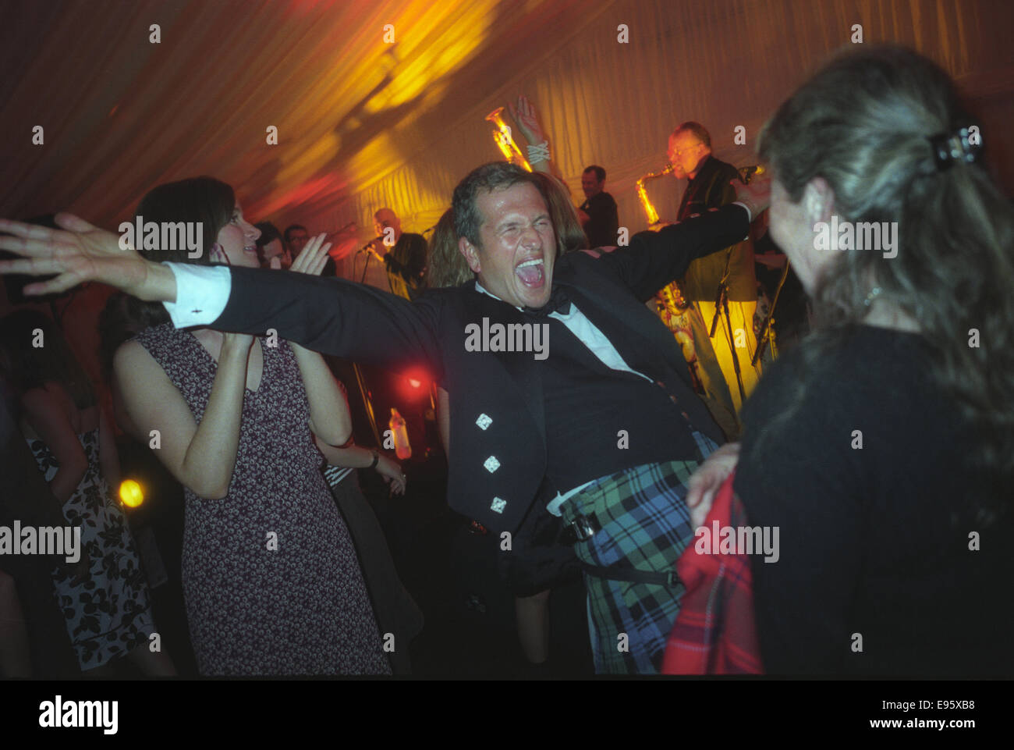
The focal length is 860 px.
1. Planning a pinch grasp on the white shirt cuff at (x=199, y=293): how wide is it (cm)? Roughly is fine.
11 cm
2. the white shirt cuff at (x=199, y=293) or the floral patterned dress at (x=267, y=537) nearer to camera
The white shirt cuff
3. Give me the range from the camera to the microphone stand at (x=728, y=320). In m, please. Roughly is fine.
4.22 m
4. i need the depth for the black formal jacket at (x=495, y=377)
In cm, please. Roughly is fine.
163 cm
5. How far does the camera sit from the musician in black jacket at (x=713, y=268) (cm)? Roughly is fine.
416 cm
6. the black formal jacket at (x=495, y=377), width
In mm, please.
448 mm
